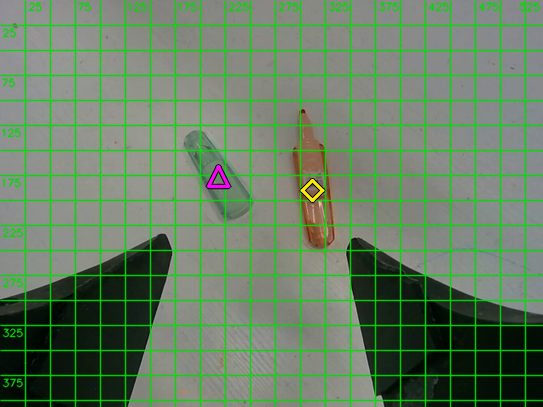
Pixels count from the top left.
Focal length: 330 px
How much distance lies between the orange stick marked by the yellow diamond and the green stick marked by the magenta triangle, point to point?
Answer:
Around 7.8 centimetres
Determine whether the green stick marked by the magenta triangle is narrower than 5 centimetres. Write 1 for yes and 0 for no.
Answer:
1
